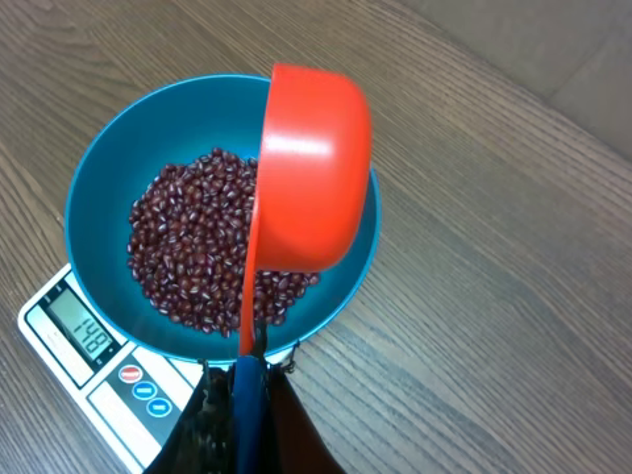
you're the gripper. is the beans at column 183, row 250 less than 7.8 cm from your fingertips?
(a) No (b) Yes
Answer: (a) No
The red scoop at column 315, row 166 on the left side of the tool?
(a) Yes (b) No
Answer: (b) No
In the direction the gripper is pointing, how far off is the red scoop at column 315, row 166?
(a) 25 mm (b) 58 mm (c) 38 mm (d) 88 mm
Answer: (c) 38 mm
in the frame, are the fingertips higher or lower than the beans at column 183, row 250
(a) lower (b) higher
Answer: (a) lower
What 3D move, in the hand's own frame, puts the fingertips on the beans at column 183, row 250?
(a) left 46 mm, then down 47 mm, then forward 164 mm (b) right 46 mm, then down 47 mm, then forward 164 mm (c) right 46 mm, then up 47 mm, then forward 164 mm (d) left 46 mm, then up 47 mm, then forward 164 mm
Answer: (a) left 46 mm, then down 47 mm, then forward 164 mm
